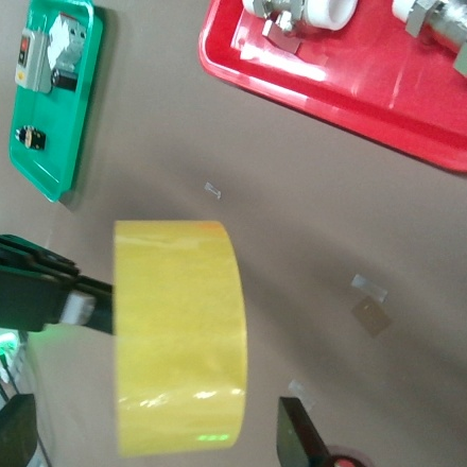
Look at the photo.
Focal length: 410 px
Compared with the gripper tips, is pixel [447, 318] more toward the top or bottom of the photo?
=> Top
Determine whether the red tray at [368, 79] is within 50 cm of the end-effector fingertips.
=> Yes
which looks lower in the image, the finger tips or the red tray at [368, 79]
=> The finger tips
